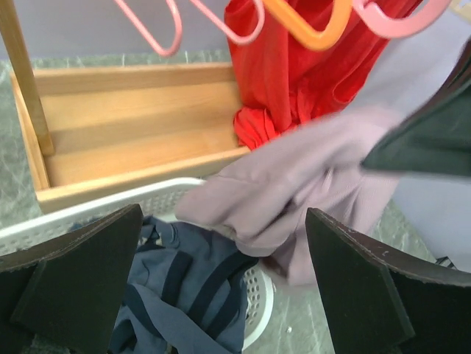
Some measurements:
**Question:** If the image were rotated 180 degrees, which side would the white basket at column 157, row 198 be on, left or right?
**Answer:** right

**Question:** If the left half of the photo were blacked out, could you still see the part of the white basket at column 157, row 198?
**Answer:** no

